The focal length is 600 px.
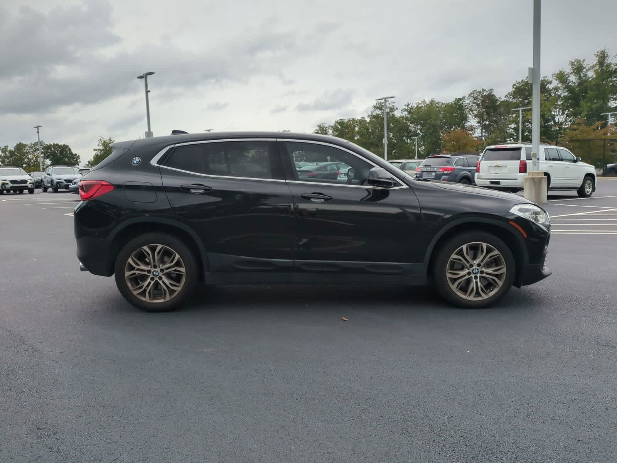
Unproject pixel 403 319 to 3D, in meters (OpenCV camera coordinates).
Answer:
(0.87, 0.80, 5.49)

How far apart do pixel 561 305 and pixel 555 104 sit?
74.2 m

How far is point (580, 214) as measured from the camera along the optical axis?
15.7 metres

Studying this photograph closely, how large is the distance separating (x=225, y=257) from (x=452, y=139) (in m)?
77.2

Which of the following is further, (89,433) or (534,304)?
(534,304)

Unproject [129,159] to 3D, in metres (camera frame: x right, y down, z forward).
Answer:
(-1.75, -0.70, 5.92)

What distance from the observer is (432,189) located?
583cm

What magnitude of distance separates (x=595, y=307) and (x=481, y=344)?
6.00ft

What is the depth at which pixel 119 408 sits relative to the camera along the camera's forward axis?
354 cm

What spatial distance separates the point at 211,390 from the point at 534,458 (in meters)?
1.93

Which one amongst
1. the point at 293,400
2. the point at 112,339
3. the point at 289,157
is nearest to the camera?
the point at 293,400

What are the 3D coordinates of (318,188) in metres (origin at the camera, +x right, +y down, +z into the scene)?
(0.10, -0.40, 5.74)

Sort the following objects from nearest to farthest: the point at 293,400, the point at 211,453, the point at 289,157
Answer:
1. the point at 211,453
2. the point at 293,400
3. the point at 289,157

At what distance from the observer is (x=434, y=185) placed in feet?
19.4

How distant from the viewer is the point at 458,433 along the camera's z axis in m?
3.17

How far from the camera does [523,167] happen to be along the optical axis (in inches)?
784

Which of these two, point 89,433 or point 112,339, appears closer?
point 89,433

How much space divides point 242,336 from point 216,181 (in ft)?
5.21

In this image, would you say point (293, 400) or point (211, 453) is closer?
point (211, 453)

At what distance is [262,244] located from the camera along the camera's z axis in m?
5.75

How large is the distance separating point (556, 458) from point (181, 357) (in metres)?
2.66

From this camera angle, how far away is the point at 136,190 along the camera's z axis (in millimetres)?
5789

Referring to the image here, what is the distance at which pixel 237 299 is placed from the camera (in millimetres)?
6449
